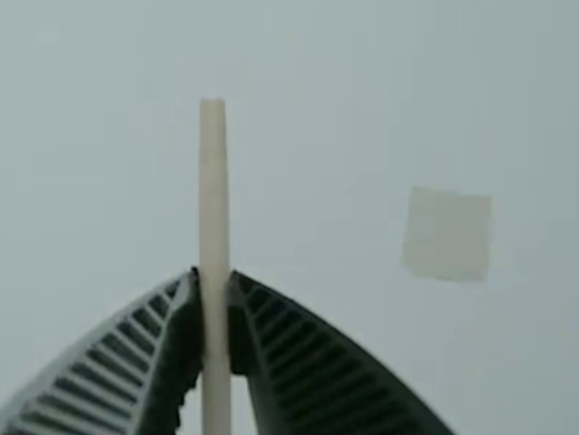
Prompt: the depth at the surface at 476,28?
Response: 417mm or so.

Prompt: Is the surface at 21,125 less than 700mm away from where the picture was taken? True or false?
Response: true

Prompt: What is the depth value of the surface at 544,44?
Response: 425mm.

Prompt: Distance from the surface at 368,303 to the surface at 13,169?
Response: Roughly 216mm in a straight line.

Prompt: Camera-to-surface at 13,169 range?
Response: 361mm from the camera.

